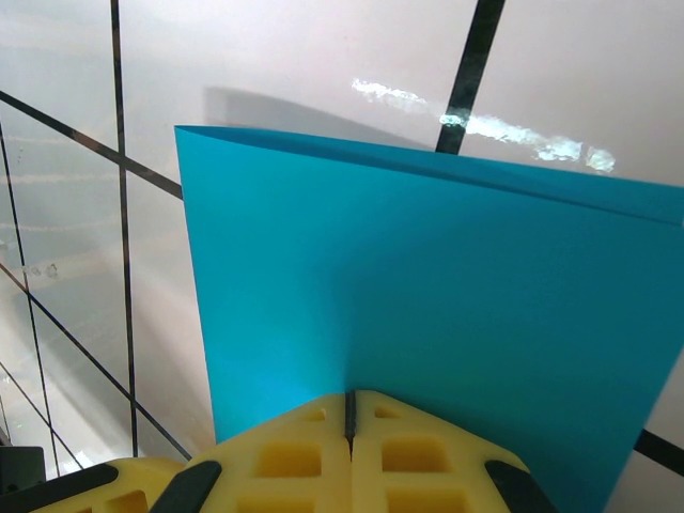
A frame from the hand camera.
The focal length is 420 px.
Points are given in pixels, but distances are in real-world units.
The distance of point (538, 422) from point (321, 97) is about 6.9 cm.
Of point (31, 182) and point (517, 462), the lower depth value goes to point (517, 462).
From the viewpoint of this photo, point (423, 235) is 6.9 cm away.
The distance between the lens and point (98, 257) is 15.6 cm.
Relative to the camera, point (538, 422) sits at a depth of 6.9 cm.
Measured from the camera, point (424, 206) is 6.7 cm away.
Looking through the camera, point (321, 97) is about 7.9 cm away.
